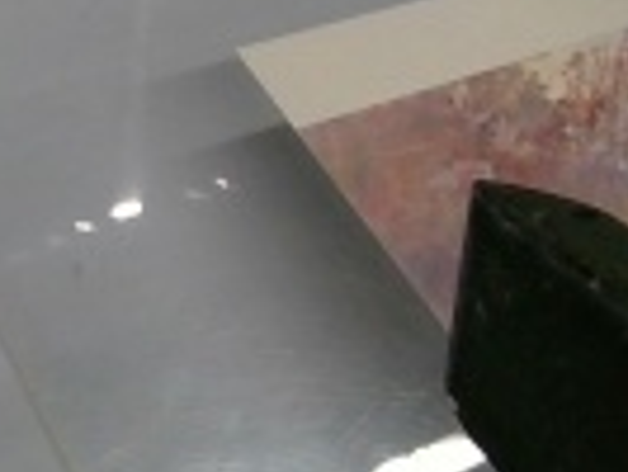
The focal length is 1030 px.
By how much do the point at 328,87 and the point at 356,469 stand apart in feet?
0.238

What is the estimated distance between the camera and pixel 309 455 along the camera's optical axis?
19.7 centimetres

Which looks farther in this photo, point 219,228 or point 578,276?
point 219,228

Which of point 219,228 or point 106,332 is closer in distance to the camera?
point 106,332

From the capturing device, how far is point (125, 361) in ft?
0.623

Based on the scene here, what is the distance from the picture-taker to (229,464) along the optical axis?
189 millimetres

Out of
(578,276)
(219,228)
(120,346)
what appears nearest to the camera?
(578,276)

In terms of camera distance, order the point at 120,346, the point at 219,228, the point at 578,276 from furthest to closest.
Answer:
the point at 219,228
the point at 120,346
the point at 578,276

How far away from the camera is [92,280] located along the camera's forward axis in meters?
0.195

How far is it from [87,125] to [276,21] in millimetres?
57

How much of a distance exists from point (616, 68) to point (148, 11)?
0.098 meters

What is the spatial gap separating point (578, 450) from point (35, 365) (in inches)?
4.56

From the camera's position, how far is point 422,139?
0.199 metres

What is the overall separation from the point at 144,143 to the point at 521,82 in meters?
0.076

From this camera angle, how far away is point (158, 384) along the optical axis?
7.51 inches

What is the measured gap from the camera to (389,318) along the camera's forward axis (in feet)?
0.715

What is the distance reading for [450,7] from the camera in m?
0.226

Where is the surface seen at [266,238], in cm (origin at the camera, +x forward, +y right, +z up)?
(21.5, -1.0, -0.1)

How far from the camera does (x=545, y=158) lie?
205 millimetres

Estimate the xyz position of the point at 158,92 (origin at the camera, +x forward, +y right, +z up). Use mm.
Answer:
(221, -34, 31)

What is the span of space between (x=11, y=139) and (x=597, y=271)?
140 millimetres

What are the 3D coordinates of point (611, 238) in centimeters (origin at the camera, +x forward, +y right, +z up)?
(9.7, 2.5, 0.0)
